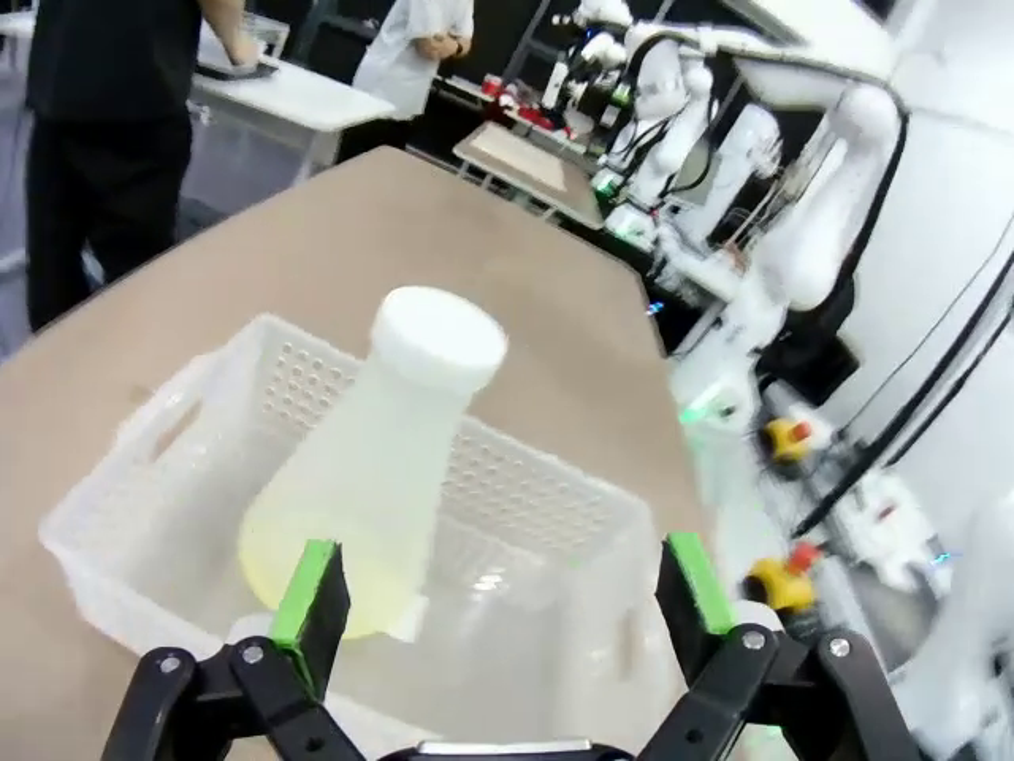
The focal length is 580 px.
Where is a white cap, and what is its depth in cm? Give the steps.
Position in the image: (434, 336)
Edges: (379, 309), (497, 368)
Size in pixels = sqrt((497 - 379)^2 + (368 - 309)^2) = 132 px
Real size ≈ 5.0 cm
Distance = focal length * real size / size in pixels = 580 * 5.0 / 132 = 22.0 cm
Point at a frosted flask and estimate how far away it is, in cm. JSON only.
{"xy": [360, 482], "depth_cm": 23.5}
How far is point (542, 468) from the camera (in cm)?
37.0
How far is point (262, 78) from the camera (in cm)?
117.1
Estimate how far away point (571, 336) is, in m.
0.733
